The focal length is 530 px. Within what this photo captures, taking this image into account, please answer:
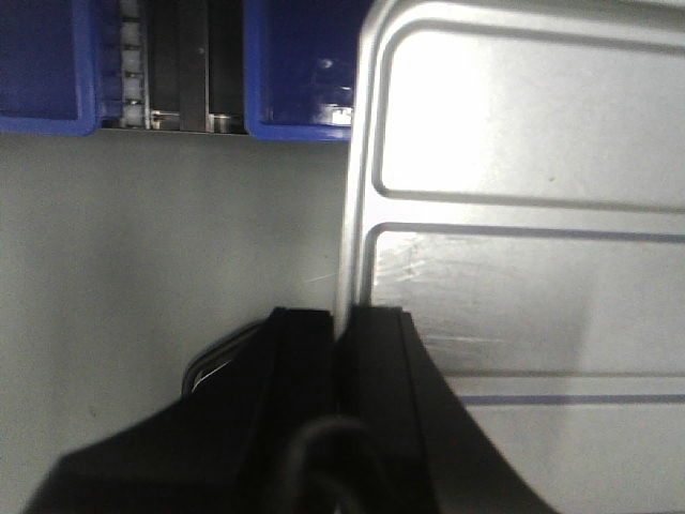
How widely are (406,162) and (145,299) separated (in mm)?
878

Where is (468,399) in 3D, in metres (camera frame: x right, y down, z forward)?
(0.037, 0.044, 0.141)

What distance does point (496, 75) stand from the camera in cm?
12.6

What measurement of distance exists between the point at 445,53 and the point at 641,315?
3.51 inches

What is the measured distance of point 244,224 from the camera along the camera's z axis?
3.019 feet

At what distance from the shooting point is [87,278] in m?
0.913

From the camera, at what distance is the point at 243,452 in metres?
0.064

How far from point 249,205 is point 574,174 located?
0.818 m

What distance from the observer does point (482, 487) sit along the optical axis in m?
0.064

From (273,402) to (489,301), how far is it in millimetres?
73

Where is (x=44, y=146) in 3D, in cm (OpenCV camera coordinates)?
(-49.5, -15.1, 91.5)

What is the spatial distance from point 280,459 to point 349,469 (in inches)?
0.40

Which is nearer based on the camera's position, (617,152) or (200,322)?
(617,152)

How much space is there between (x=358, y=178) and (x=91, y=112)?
2.278 feet

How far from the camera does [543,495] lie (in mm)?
152

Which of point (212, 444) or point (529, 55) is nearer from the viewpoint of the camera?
point (212, 444)

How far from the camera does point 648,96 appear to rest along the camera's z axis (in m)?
0.132

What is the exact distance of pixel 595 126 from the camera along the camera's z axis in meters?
0.132

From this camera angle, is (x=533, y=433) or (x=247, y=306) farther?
(x=247, y=306)

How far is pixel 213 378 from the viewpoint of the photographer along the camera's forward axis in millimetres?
86

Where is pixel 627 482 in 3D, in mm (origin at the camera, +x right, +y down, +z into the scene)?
(88, 74, 156)

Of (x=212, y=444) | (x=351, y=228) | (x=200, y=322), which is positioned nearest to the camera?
(x=212, y=444)

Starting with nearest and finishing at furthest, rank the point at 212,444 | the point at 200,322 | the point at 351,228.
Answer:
the point at 212,444, the point at 351,228, the point at 200,322
